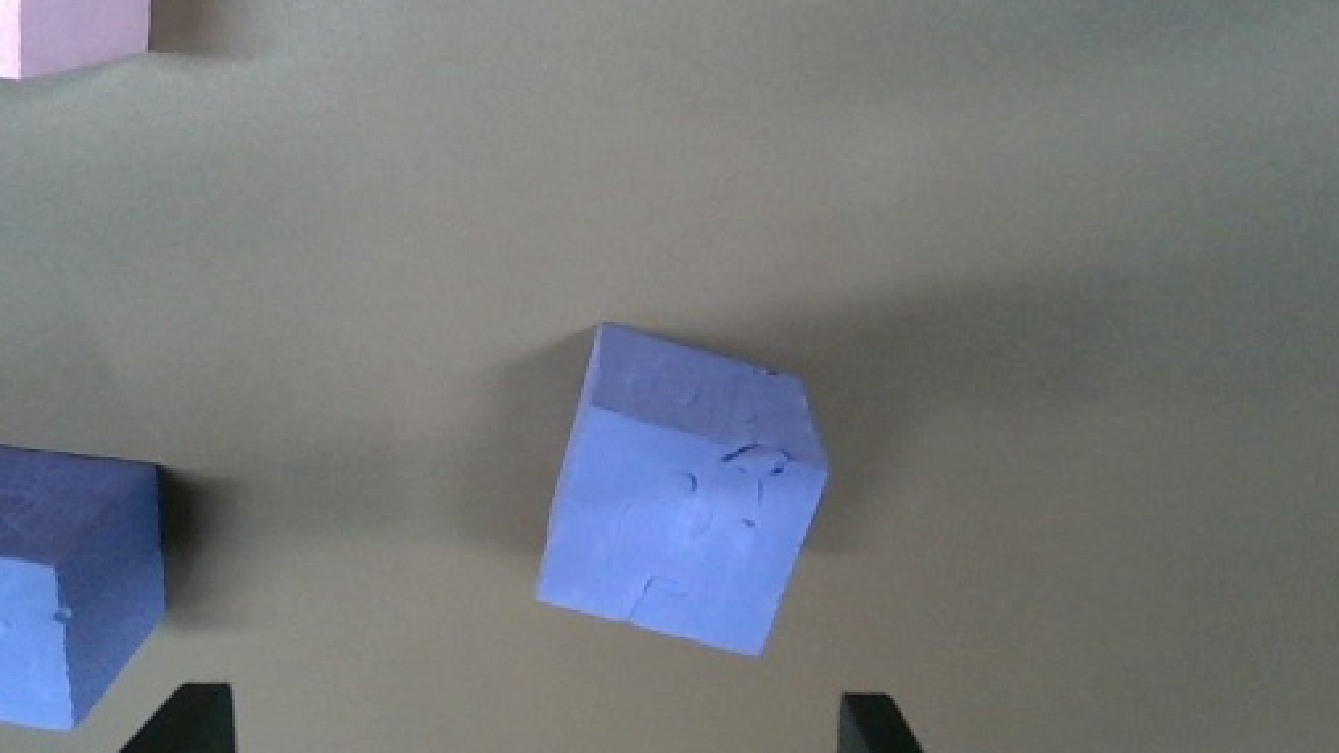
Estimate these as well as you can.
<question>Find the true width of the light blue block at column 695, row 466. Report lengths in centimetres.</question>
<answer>around 6.2 cm</answer>
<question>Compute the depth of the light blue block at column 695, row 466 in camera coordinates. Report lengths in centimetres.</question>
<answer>around 25.1 cm</answer>
